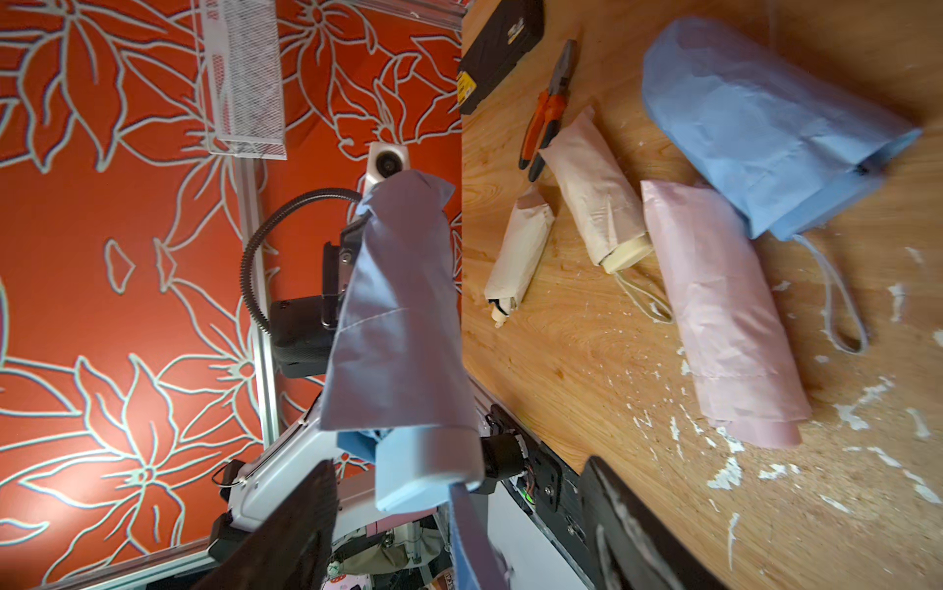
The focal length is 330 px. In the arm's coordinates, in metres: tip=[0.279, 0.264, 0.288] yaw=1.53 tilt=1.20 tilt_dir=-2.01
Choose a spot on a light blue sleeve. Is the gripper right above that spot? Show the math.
Light blue sleeve: at (398, 306)
Where the gripper would land: (877, 362)
Error right in the image ≈ -0.057 m
Error up in the image ≈ 0.039 m
Image right, in the arm's axes = (cos(yaw), sin(yaw)) = (cos(1.53), sin(1.53)) = (0.041, 0.999)
Image up, in the arm's axes = (-sin(yaw), cos(yaw)) = (-0.999, 0.041)
Move = error right * image right + error up * image up = -0.057 * (0.041, 0.999) + 0.039 * (-0.999, 0.041) = (-0.041, -0.055) m
Target = tip + move = (0.279, 0.264) + (-0.041, -0.055) = (0.238, 0.209) m
Distance to move = sqrt((-0.041)^2 + (-0.055)^2) = 0.069 m
Lined up (within 0.02 m)? 0.069 >= 0.02, so no
